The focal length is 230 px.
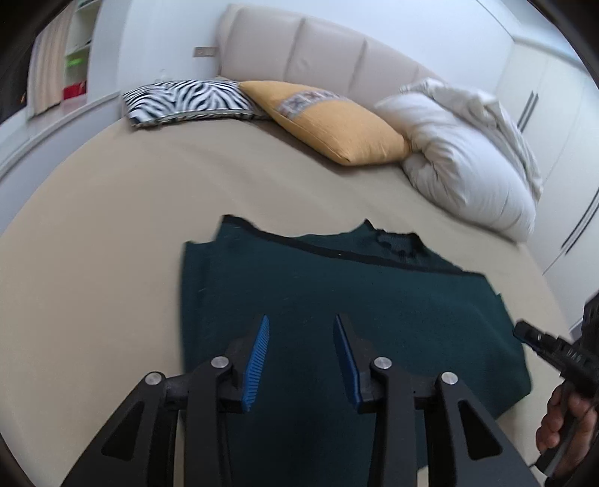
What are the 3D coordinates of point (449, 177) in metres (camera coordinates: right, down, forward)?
(0.348, -0.189, 0.429)

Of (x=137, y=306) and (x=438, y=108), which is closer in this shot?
(x=137, y=306)

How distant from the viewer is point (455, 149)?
40.0cm

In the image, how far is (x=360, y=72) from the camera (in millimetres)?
1115

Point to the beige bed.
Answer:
(94,244)

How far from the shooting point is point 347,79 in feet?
3.770

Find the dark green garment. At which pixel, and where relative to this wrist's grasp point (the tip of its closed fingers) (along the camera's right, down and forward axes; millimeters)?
(374, 300), offset (74, 6, 83)

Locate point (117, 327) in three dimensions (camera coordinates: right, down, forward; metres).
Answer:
(-0.138, 0.053, 0.127)

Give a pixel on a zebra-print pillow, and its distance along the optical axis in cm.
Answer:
(187, 99), 37.5 cm

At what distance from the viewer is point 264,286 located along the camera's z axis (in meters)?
0.185

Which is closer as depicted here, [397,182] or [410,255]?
[410,255]

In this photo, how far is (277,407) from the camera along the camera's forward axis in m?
0.126

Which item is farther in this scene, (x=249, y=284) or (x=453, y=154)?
(x=453, y=154)

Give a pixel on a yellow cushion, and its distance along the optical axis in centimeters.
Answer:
[337, 124], 40.0 centimeters

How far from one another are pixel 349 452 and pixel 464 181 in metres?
0.544

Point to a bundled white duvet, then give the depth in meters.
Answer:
(468, 161), 0.386 meters

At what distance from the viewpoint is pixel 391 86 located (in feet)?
3.848

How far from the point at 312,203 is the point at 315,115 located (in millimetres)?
243

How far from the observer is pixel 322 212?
0.990 feet

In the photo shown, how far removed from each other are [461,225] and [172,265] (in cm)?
59.3

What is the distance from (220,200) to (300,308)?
16.3 centimetres

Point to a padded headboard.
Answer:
[318, 49]

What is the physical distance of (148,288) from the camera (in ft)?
0.518
